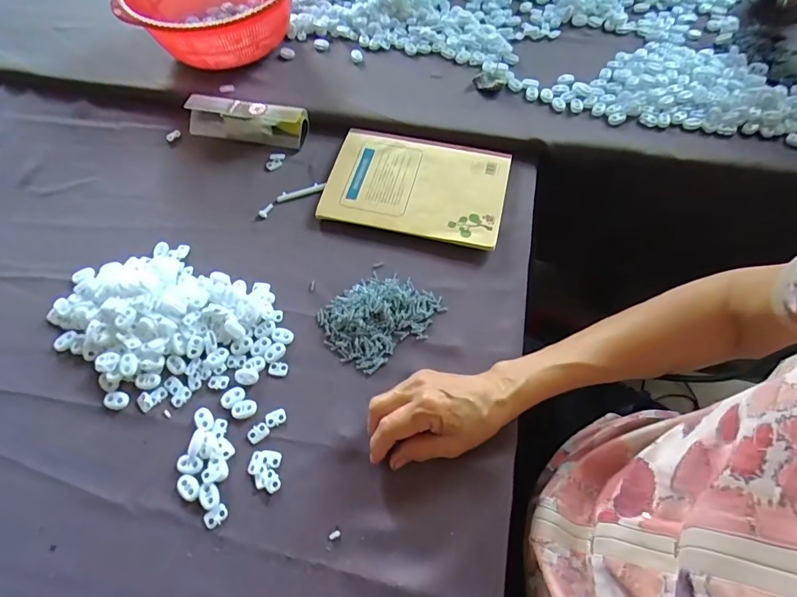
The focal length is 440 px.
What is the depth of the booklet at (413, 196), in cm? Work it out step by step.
Edges: (330, 173), (503, 205)
Physical size ≈ 20.9 cm
Size in pixels = √((503 - 330)² + (205 - 173)²) = 176 px
Depth = focal length × physical size / size in pixels = 440 × 20.9 / 176 = 52.2 cm
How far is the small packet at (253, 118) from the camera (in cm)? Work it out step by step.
Edges: (184, 108), (308, 125)
Physical size ≈ 16.2 cm
Size in pixels = √((308 - 184)² + (125 - 108)²) = 125 px
Depth = focal length × physical size / size in pixels = 440 × 16.2 / 125 = 57.0 cm
